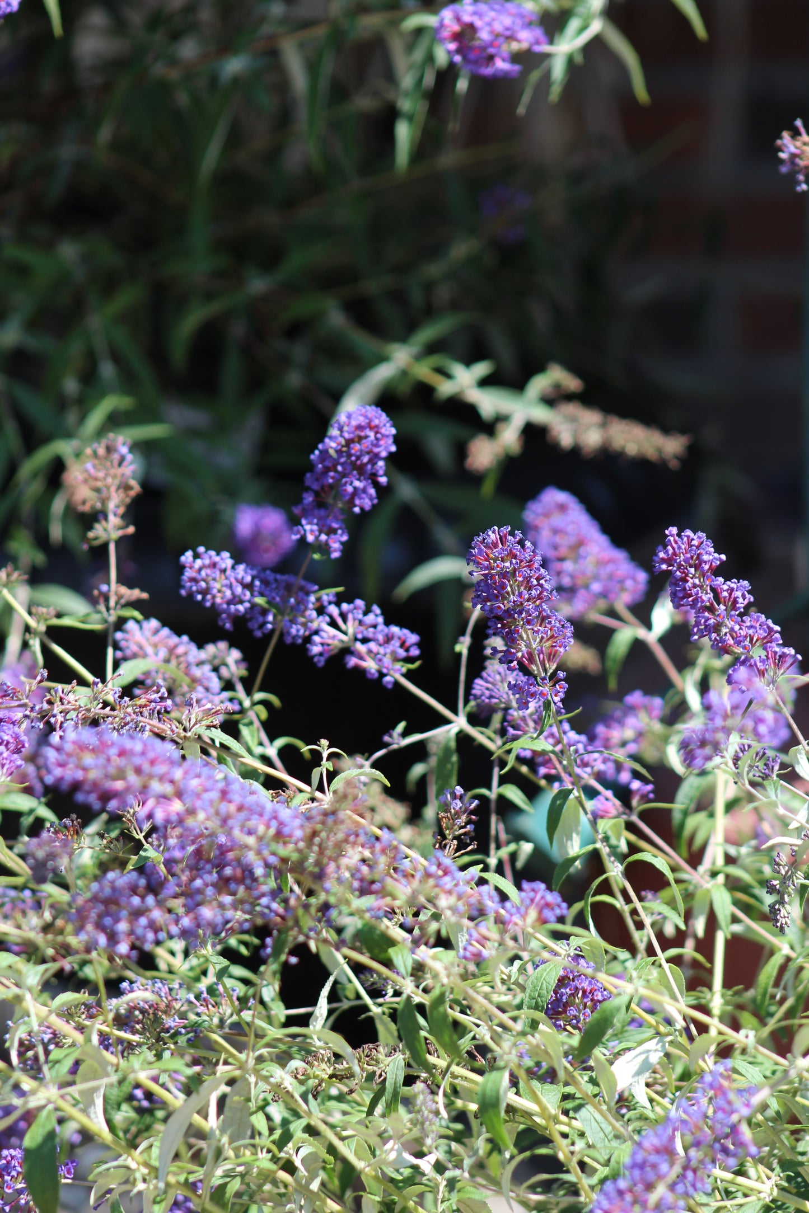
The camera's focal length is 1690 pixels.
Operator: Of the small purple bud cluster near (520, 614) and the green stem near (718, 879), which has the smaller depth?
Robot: small purple bud cluster
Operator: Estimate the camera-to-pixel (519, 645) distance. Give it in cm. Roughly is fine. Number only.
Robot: 67
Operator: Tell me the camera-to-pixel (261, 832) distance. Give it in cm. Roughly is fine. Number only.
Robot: 60
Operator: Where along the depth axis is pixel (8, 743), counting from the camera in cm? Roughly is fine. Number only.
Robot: 68
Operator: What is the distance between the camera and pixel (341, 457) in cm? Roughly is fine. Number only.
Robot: 74
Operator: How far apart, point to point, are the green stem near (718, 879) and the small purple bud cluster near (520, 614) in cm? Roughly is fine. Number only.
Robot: 22
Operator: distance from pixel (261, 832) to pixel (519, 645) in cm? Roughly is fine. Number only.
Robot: 14
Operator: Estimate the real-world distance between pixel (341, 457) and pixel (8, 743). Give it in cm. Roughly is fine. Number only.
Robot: 19
